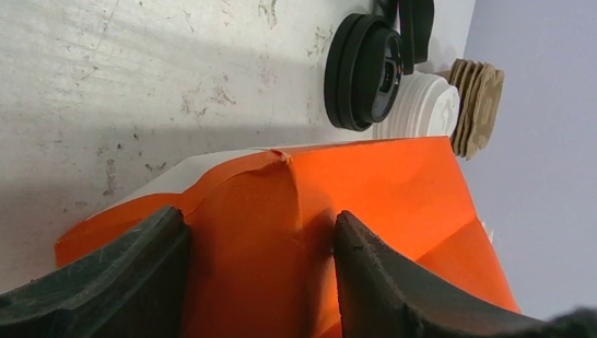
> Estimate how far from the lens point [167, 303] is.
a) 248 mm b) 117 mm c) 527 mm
b)
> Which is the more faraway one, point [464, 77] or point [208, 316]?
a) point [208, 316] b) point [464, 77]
b)
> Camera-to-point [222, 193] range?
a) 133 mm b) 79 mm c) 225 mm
a)
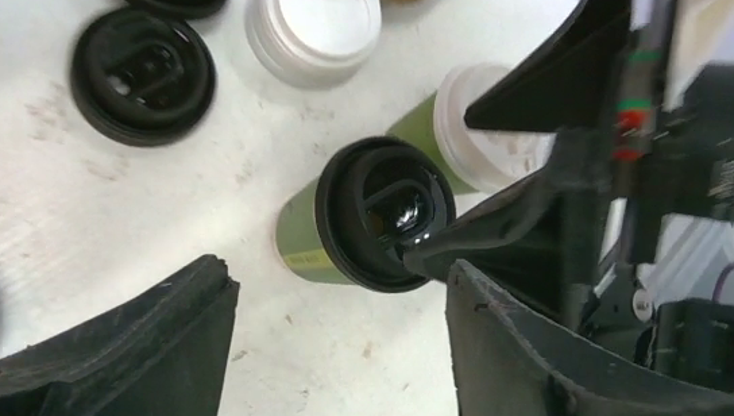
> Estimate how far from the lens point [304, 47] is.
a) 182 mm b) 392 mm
b)
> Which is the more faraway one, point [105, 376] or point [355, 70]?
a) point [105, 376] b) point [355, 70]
b)
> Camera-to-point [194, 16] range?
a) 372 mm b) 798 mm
a)
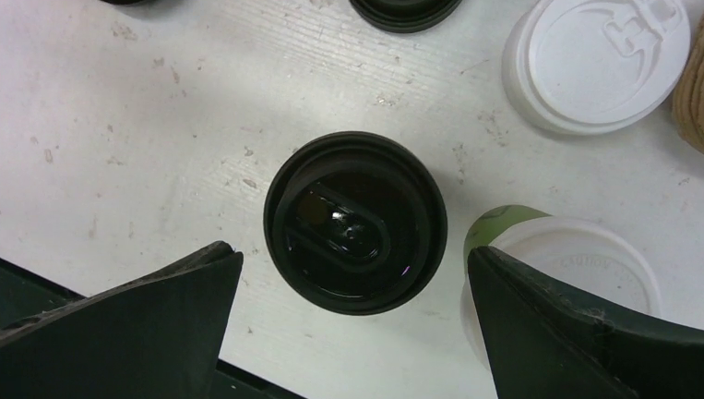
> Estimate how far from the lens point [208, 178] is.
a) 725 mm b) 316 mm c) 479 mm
b)
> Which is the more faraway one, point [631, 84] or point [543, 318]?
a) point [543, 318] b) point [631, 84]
b)
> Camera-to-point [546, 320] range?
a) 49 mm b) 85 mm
b)
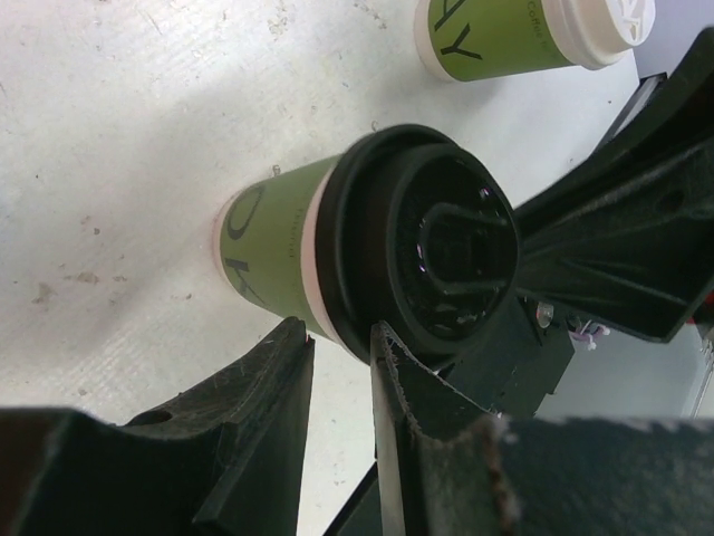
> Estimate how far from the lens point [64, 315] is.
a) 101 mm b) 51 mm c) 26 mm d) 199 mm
d)
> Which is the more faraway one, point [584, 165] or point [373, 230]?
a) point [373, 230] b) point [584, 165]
b)
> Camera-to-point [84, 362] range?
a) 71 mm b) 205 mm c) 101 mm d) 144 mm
b)
